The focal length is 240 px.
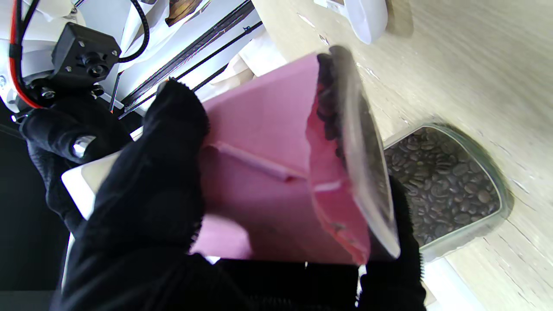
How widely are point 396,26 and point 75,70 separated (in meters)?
0.27

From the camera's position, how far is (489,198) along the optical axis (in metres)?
0.18

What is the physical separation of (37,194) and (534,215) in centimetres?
303.2

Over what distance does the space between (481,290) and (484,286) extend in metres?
0.04

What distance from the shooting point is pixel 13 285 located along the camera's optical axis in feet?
5.58

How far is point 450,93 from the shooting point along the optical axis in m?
0.19

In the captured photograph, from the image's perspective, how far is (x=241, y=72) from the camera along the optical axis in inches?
41.86

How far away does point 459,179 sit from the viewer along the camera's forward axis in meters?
0.18

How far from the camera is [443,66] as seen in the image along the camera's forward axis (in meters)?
0.18

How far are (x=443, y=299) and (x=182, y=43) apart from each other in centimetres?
330.0

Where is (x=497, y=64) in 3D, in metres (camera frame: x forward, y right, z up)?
(0.134, 0.133, 0.055)

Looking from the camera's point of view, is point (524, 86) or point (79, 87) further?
point (79, 87)

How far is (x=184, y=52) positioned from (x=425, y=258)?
3.32 m

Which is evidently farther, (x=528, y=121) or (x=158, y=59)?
(x=158, y=59)

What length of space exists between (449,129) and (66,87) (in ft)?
1.12

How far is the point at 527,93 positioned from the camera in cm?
12.7

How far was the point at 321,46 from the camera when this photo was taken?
43.3 cm

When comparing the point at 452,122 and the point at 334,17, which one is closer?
the point at 452,122

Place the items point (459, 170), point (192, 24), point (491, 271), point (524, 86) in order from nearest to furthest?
point (524, 86), point (459, 170), point (491, 271), point (192, 24)

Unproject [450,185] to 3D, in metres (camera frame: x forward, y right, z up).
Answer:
(0.185, 0.145, -0.020)

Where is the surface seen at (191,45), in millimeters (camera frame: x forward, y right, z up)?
(2925, -943, 1425)

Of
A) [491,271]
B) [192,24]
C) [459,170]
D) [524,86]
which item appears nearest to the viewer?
[524,86]

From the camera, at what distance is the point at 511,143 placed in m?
0.16
